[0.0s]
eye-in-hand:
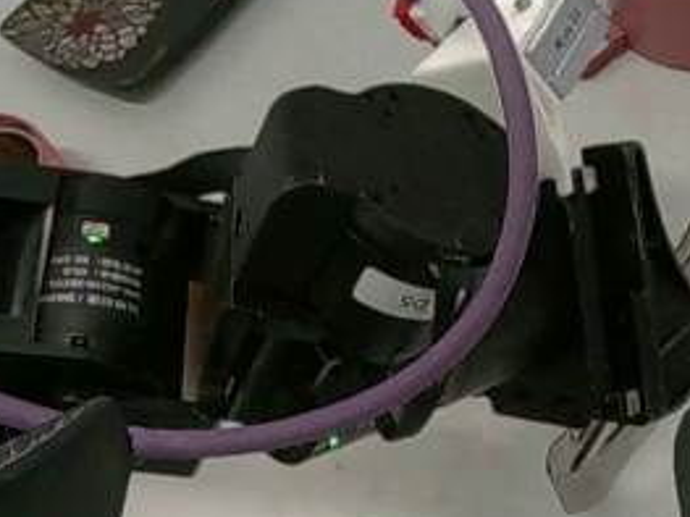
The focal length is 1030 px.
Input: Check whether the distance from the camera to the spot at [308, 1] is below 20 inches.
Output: no
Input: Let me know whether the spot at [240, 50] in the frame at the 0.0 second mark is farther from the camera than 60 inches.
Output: no
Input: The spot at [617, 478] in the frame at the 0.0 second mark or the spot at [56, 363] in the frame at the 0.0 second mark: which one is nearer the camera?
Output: the spot at [56, 363] in the frame at the 0.0 second mark
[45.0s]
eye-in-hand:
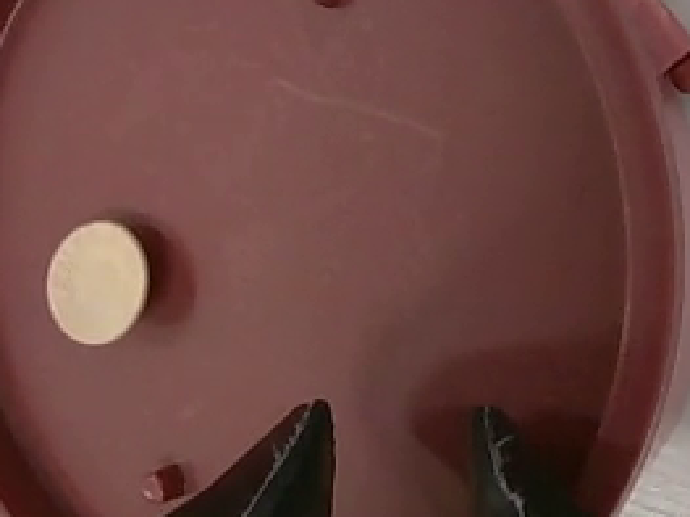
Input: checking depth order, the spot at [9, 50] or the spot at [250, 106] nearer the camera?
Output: the spot at [250, 106]
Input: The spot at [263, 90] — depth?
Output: ~6.6 inches
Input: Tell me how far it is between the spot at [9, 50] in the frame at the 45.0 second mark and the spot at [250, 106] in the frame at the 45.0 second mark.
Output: ~2.2 inches
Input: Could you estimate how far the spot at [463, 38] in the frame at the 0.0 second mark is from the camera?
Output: ~12.9 inches
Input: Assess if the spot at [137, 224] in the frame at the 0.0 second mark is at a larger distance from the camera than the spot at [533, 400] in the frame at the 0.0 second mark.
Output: no
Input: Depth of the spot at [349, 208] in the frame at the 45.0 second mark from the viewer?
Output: ~6.3 inches
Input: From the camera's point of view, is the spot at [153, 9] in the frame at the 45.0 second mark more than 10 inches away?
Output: no
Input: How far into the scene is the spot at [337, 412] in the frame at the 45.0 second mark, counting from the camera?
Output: ~6.4 inches
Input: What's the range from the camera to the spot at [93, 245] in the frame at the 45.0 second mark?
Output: ~7.1 inches
